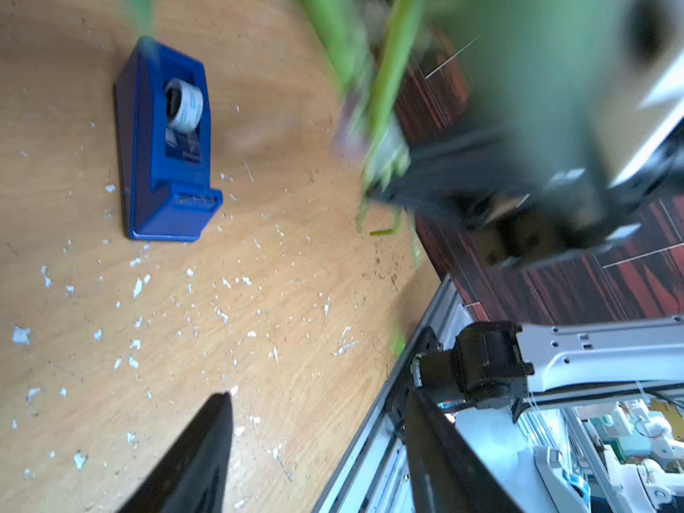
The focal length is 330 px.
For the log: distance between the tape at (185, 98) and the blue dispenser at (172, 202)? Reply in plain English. I'd say 3.2 inches.
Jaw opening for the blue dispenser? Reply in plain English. Just about 3.1 inches.
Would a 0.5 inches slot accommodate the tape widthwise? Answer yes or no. No
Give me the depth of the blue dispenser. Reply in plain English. Somewhere near 9.6 inches.
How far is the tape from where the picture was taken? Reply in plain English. That's 10.4 inches.
